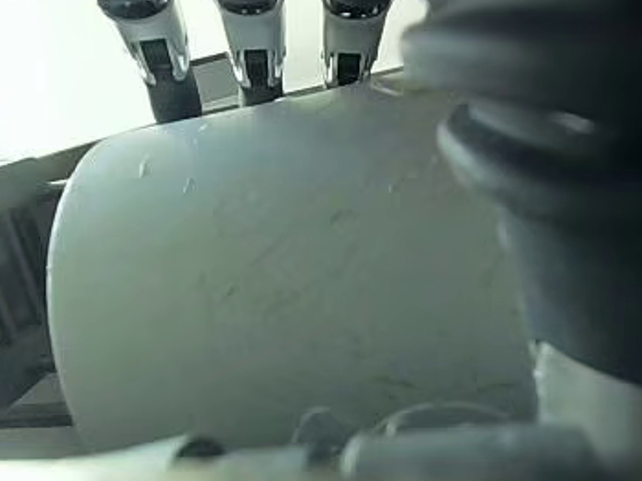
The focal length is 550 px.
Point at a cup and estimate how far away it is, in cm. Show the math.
Position in the image: (296, 261)
Edges: (264, 107), (298, 422)
Size in pixels = √((298 − 264)² + (422 − 107)²) = 317 px
True size ≈ 5.3 cm
Depth = focal length × true size ÷ size in pixels = 550 × 5.3 ÷ 317 = 9.2 cm
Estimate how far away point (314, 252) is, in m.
0.087
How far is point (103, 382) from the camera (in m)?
0.086
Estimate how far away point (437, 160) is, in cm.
9.2
